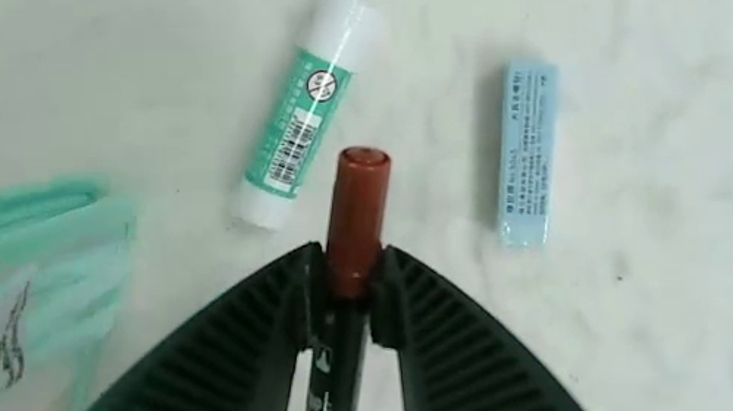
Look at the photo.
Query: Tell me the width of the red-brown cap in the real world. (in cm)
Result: The red-brown cap: about 1.1 centimeters.
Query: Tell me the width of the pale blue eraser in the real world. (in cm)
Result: The pale blue eraser: about 1.6 centimeters.
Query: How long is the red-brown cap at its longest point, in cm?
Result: close to 3.1 centimeters
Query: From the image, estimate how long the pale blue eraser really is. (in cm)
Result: I'd put the pale blue eraser at 6.0 centimeters.
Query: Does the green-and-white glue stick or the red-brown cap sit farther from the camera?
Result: It would be the green-and-white glue stick.
